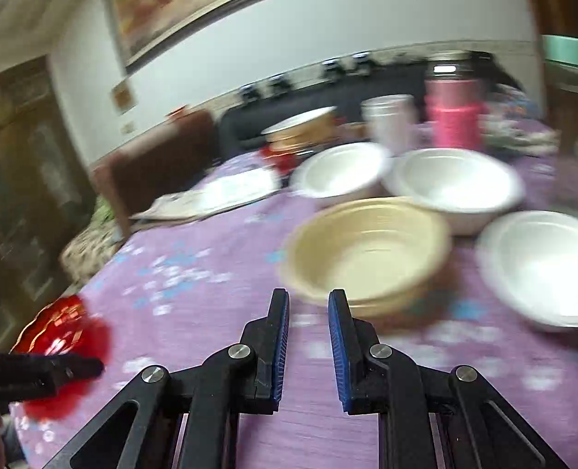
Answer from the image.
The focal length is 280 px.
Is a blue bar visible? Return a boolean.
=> false
I want the one farther from the camera, pixel (x=281, y=318) or the pink container.
=> It would be the pink container.
Pick the nearer of pixel (x=179, y=278) and pixel (x=345, y=443).
=> Going with pixel (x=345, y=443).
Find a white cup and give the pixel.
=> (x=391, y=120)
Locate a beige bowl and estimate the distance from the camera (cm).
=> (x=366, y=248), 30 centimeters
Compute the depth of pixel (x=267, y=282) in camera coordinates. (Unit: cm)
=> Looks like 32 centimeters.
